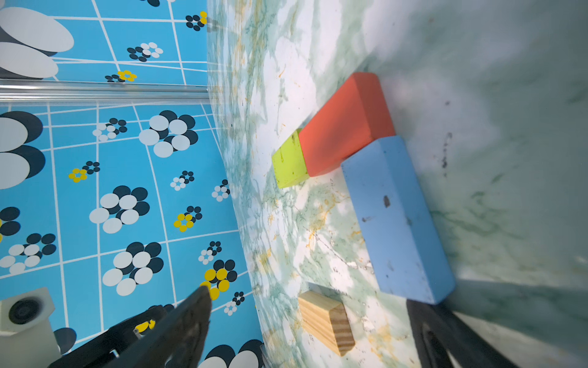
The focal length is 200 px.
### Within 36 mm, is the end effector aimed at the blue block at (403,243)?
No.

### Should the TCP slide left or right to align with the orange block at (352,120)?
Right.

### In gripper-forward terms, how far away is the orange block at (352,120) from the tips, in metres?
0.033 m.

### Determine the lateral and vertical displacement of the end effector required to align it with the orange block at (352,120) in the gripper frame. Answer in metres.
0.021 m to the right and 0.069 m up.

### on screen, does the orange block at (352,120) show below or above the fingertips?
Above.

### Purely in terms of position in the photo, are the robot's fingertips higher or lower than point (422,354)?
Higher.

